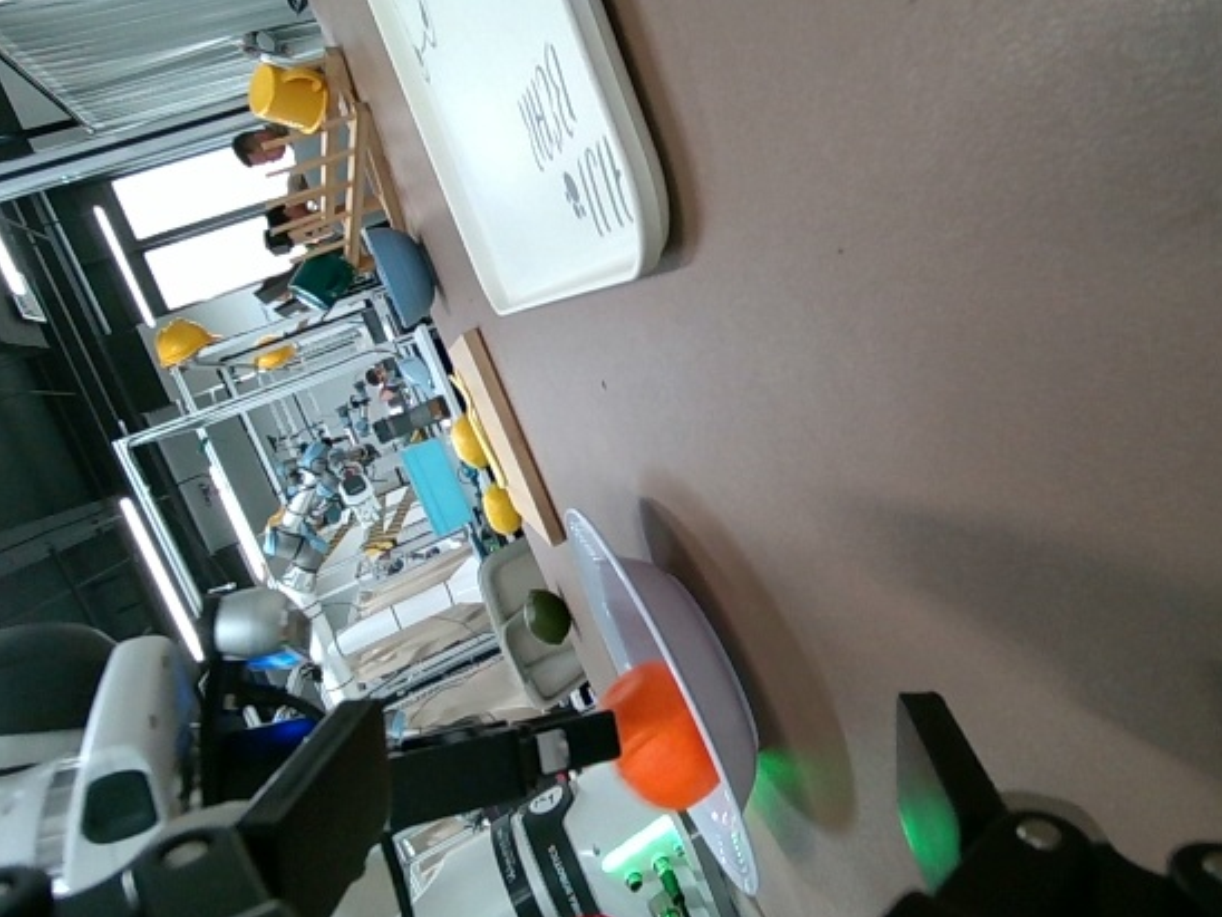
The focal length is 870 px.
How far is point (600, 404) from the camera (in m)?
0.467
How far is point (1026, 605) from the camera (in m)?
0.172
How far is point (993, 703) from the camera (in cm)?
20.1
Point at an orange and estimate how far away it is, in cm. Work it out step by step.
Location: (656, 735)
Endpoints: (624, 674), (686, 809)
Apparent size = √((686 − 624)² + (809 − 674)²) = 149 px
True size ≈ 7.5 cm
Depth = focal length × true size / apparent size = 870 × 7.5 / 149 = 43.8 cm
